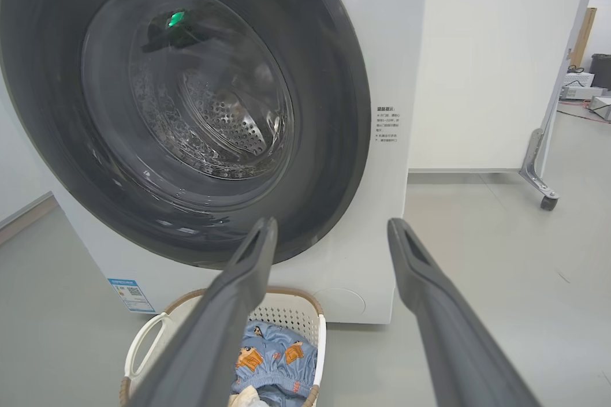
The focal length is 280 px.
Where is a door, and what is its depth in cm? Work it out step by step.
Position in the image: (333, 136)
Endpoints: (26, 130), (370, 130)
Span in pixels = 370 − 26 = 344 px
Physical span ≈ 38.9 cm
Depth = focal length × physical span ÷ span in pixels = 280 × 38.9 ÷ 344 = 31.7 cm
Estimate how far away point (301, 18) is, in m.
0.28
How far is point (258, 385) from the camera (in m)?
0.44
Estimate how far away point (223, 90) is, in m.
0.38
